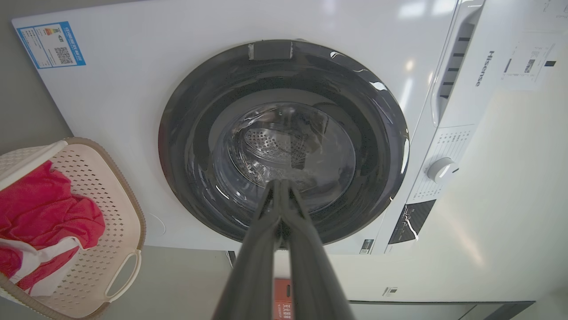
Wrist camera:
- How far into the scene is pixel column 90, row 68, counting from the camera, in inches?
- I'd estimate 14.7 in.
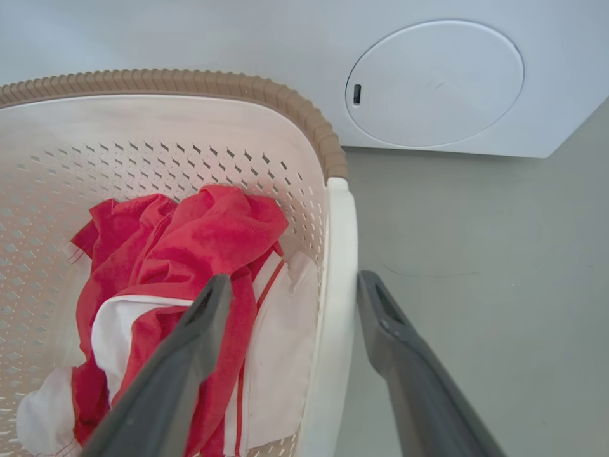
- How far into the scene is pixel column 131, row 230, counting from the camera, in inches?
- I'd estimate 10.7 in.
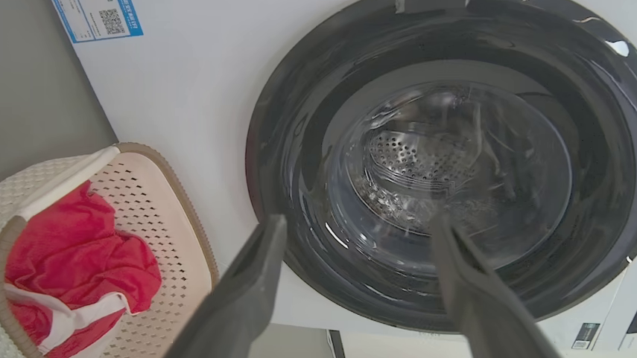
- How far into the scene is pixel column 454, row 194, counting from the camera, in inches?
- I'd estimate 19.7 in.
